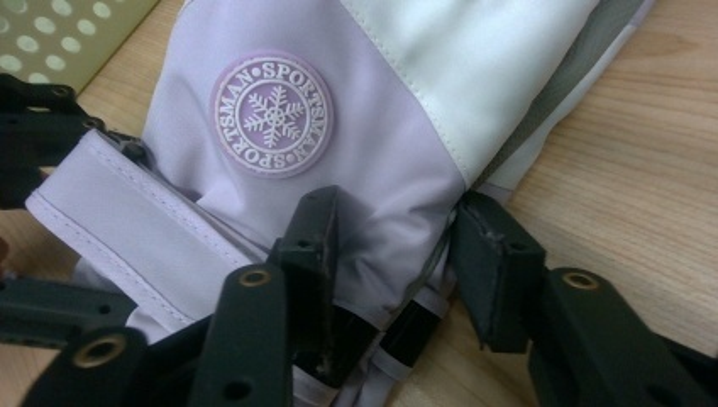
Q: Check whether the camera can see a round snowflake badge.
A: yes
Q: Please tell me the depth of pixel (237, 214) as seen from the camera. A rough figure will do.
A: about 4 inches
